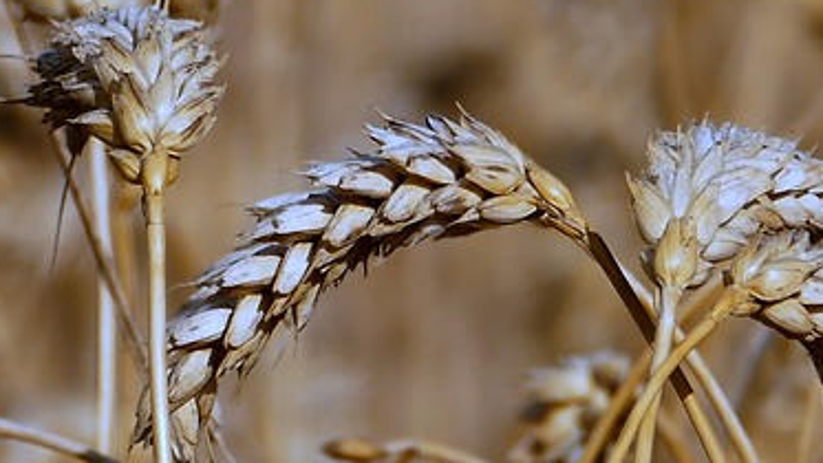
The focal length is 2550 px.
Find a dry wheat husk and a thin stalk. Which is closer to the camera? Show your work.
Dry wheat husk: at (343, 245), depth ≈ 38.4 cm
Thin stalk: at (100, 393), depth ≈ 47.3 cm
Compare the depths: 38.4 < 47.3
Closer: dry wheat husk
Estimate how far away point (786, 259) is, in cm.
37.6
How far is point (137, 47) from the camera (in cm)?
37.9
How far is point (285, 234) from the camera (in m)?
0.383
